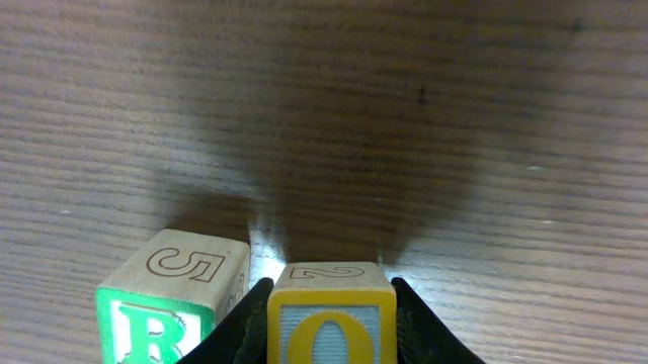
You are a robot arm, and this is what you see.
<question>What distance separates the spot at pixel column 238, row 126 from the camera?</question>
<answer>9.2 cm</answer>
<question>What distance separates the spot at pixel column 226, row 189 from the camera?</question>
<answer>9.9 cm</answer>
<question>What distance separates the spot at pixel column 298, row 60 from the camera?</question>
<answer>8.5 cm</answer>
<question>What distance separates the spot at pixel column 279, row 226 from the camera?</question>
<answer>10.2 cm</answer>
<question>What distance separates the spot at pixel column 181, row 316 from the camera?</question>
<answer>7.8 cm</answer>
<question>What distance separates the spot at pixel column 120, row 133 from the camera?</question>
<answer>9.5 cm</answer>
